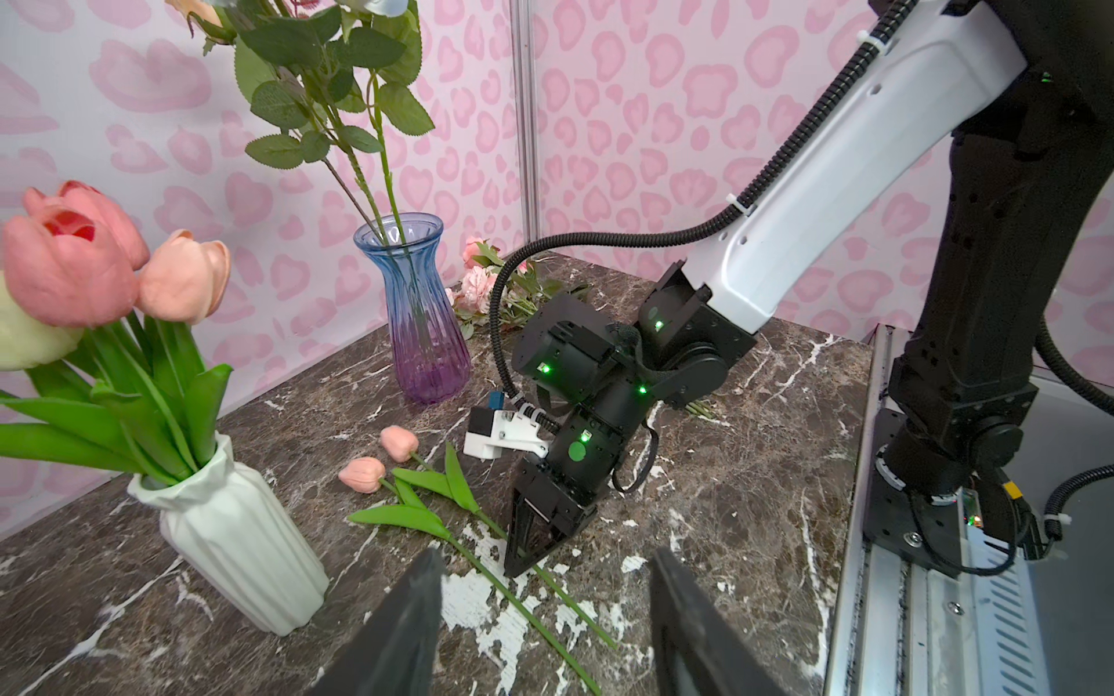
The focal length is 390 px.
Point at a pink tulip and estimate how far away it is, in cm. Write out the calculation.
Location: (183, 279)
Endpoints: (168, 321), (196, 242)
Span in the image = √((196 - 168)² + (321 - 242)²) = 84 px
True span ≈ 3.9 cm
Depth = focal length × true span / span in the image = 390 × 3.9 / 84 = 18.1 cm
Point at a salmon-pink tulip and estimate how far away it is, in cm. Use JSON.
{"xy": [87, 196], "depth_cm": 18.8}
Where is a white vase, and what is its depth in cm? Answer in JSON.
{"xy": [226, 523], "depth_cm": 25.7}
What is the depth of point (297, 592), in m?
0.322
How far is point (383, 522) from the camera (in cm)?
40.0
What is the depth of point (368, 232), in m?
0.454
